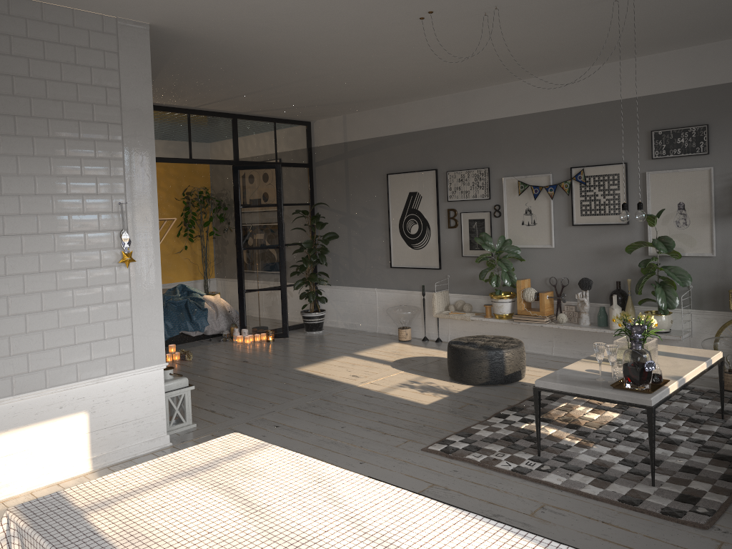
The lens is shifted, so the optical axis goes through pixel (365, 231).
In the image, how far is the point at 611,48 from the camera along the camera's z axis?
18.7 ft

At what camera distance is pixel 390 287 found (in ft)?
27.5

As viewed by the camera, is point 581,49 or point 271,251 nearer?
point 581,49

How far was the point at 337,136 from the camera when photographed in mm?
8930

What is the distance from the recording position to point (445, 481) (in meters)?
3.74

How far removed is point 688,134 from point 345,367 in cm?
402

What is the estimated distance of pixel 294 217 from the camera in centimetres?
907

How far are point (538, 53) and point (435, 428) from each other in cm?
343

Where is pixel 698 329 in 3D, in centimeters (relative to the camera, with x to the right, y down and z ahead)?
(306, 90, 583)

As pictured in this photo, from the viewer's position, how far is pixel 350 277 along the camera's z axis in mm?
8887

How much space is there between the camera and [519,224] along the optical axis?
7015 mm

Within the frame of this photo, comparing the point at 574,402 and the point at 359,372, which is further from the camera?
the point at 359,372

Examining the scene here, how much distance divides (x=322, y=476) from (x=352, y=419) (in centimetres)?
304

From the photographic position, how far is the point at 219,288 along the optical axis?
36.5 ft

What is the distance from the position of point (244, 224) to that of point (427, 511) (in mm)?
6923

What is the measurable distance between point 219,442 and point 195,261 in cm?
892

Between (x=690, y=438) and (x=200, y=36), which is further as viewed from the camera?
(x=200, y=36)

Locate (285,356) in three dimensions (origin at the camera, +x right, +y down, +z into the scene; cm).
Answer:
(-93, 145, 731)

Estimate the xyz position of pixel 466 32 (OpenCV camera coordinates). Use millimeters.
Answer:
(793, -1569, 4993)

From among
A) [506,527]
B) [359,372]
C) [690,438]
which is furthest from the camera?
[359,372]

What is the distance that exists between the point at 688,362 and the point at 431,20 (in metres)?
2.99

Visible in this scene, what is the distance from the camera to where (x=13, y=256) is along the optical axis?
379 cm

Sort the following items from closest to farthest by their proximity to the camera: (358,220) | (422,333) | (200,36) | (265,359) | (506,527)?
(506,527) < (200,36) < (265,359) < (422,333) < (358,220)
